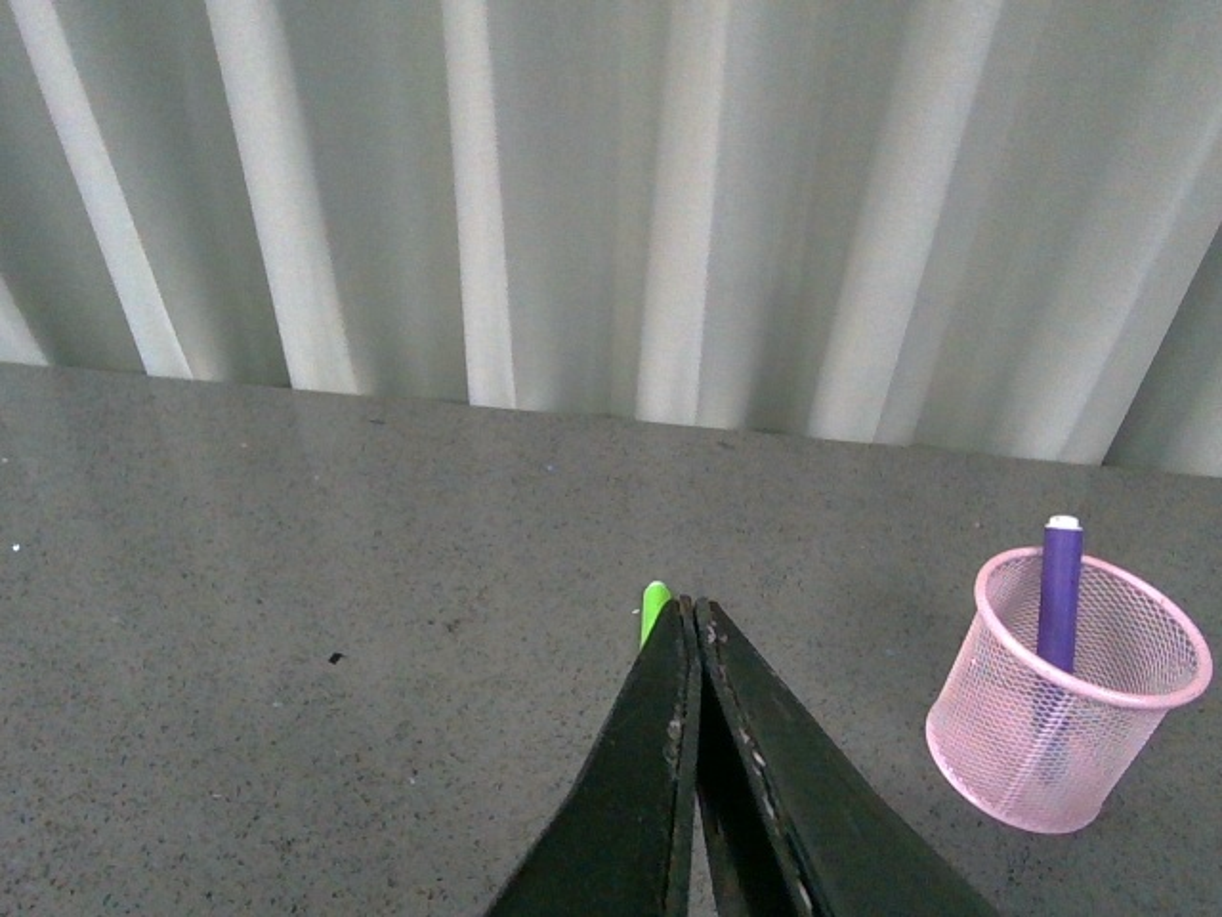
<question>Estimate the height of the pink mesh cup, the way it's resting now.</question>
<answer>9.6 cm</answer>
